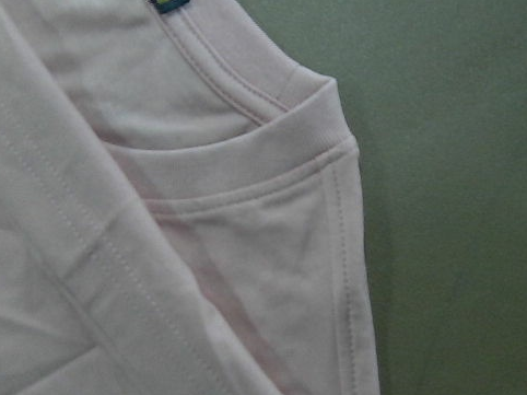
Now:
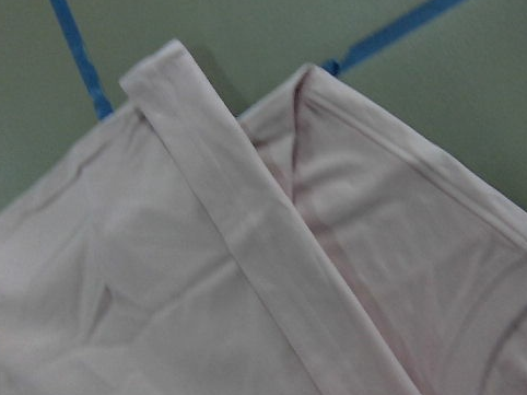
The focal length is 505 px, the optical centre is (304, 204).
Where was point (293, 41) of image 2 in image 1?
out of view
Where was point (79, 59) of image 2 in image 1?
out of view
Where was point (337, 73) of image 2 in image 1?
out of view
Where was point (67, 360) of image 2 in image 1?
out of view
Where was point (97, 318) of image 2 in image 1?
out of view
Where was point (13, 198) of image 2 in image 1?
out of view
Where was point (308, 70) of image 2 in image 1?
out of view
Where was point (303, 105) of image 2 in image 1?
out of view
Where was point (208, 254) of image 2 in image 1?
out of view
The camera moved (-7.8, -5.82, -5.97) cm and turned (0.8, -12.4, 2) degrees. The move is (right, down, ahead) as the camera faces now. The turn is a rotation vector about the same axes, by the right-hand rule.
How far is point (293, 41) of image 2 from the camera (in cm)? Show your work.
Same point in image 1: out of view, so can't triangulate
Depth ≈ 26.2 cm
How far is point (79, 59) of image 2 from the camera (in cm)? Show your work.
Same point in image 1: out of view, so can't triangulate
Depth ≈ 29.8 cm
